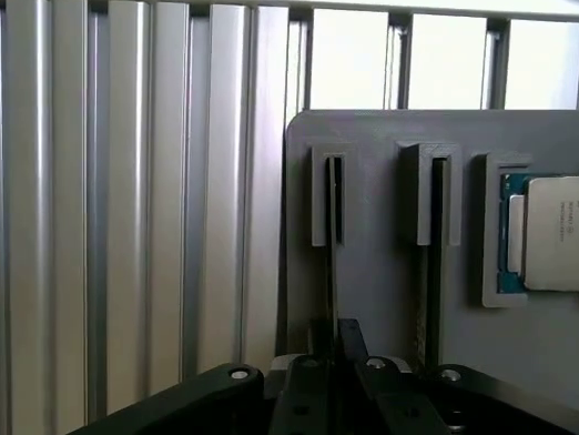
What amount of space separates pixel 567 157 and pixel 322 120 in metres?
0.099

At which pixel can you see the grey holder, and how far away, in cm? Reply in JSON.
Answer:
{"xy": [378, 291], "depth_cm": 17.4}

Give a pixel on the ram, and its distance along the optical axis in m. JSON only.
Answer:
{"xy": [331, 262], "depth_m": 0.157}

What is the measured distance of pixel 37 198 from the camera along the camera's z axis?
179 millimetres

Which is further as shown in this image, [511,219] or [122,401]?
[122,401]

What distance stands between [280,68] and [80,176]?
0.302 feet

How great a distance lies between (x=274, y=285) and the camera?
0.592ft

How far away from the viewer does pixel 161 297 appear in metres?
0.181

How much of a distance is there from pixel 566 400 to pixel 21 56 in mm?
262

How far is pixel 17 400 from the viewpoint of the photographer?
183 millimetres

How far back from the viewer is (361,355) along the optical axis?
0.401ft

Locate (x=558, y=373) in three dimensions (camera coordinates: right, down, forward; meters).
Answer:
(0.111, 0.064, 0.176)

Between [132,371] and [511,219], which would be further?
[132,371]

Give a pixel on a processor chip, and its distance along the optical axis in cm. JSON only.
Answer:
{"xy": [565, 231], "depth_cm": 15.8}

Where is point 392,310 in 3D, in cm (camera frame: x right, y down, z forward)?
(4.1, 3.7, 17.5)

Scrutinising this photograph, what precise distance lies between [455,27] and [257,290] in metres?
0.134

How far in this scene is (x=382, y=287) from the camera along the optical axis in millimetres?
174

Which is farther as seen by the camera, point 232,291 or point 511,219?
point 232,291

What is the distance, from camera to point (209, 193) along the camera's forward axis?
17.9 cm

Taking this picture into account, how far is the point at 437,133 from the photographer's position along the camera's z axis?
0.171m
